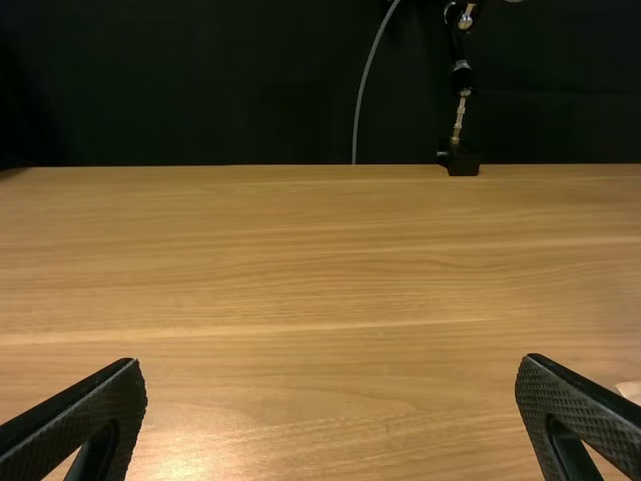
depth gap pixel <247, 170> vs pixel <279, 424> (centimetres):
34
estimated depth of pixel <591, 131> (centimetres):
74
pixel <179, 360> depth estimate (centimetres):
28
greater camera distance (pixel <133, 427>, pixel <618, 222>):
pixel <618, 222>
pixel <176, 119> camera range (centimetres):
65
